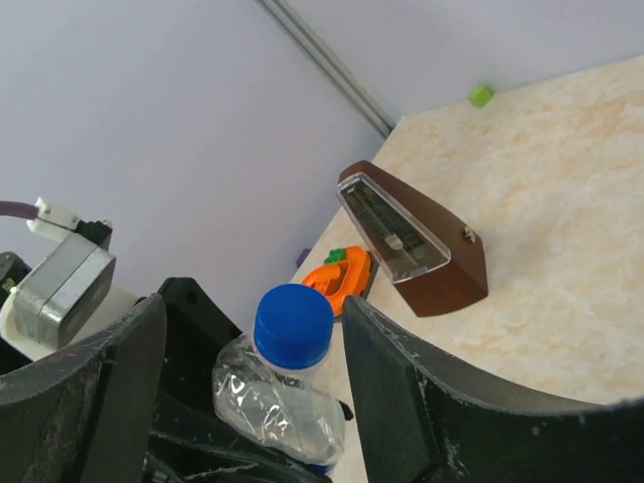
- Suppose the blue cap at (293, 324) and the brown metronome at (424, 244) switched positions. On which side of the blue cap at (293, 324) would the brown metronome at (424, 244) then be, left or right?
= left
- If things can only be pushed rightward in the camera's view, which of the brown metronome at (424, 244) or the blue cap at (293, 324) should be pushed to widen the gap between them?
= the brown metronome
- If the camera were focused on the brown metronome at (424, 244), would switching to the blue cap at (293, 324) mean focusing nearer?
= yes
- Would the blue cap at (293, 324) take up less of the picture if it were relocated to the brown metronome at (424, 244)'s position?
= yes
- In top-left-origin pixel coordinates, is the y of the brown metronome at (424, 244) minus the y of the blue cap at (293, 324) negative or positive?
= negative
